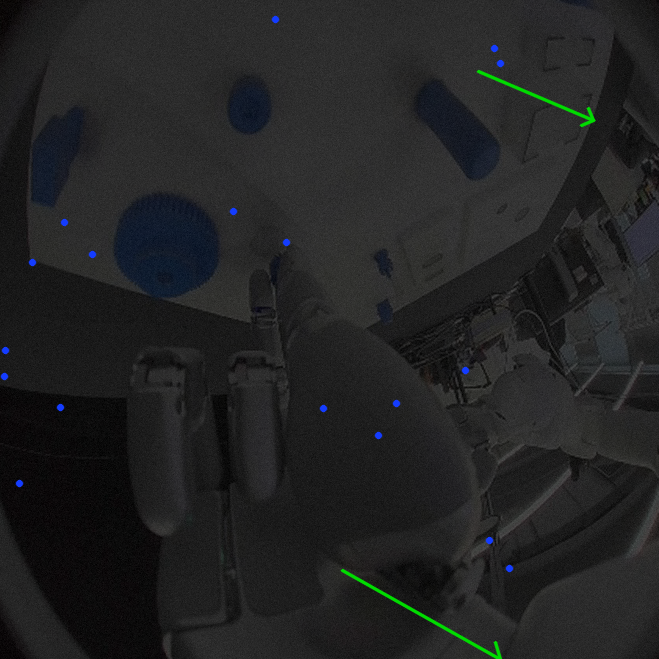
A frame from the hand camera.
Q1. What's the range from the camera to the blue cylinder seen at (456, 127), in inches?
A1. ~2.1 inches

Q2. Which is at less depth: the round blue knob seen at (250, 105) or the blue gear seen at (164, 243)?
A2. the round blue knob

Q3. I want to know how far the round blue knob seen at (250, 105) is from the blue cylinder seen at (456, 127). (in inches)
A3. ~2.7 inches

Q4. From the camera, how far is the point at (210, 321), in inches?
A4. ~7.6 inches

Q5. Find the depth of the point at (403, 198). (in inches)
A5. ~5.2 inches

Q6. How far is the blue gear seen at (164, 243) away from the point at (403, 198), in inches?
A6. ~5.8 inches

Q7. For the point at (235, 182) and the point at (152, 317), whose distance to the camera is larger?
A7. the point at (152, 317)

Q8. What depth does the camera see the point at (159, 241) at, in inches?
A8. ~3.2 inches

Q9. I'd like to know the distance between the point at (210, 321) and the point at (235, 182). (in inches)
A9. ~5.4 inches

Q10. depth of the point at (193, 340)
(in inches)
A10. ~8.3 inches

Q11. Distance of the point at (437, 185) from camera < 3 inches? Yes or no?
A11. no

